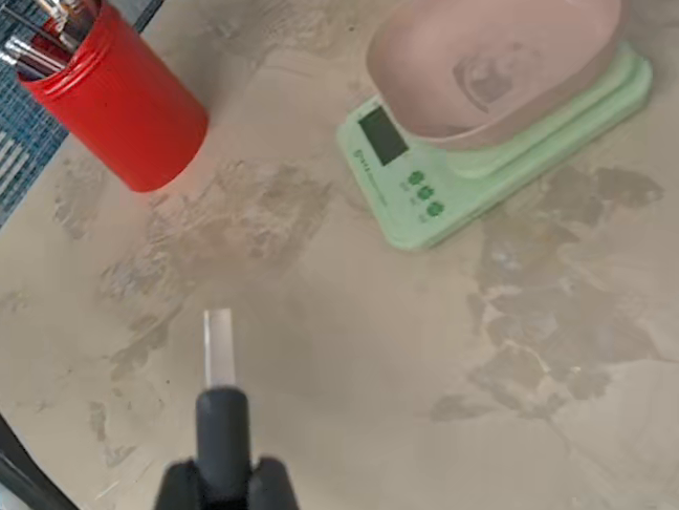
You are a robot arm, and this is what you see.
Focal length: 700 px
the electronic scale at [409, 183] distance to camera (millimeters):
486
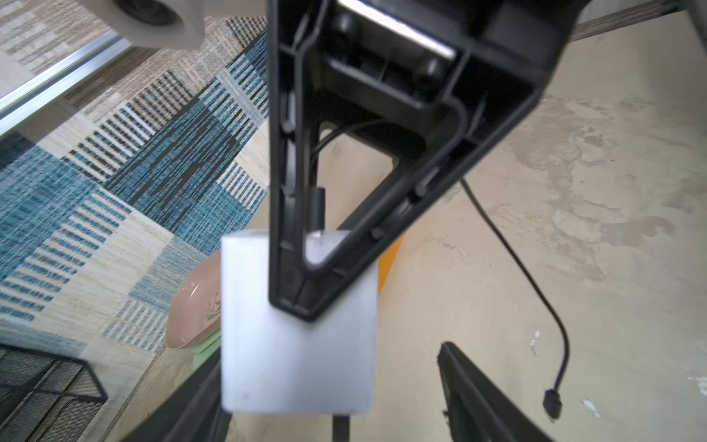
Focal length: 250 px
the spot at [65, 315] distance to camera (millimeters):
411
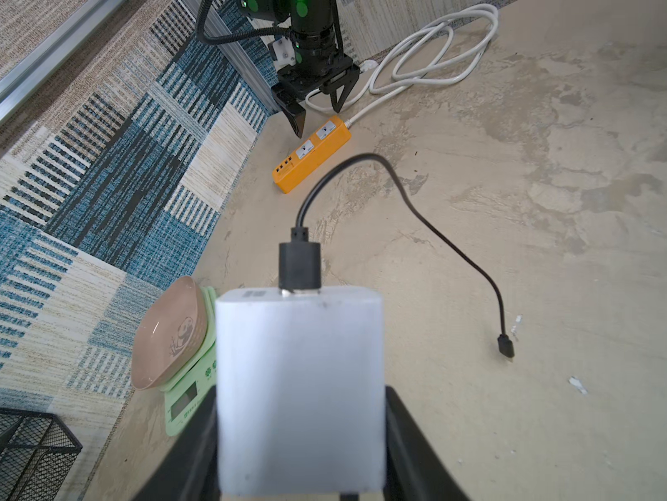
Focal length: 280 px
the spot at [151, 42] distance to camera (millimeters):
539
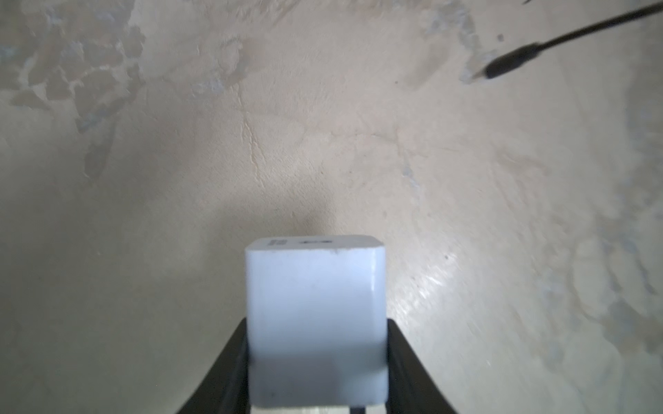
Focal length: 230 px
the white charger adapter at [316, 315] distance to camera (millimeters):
72
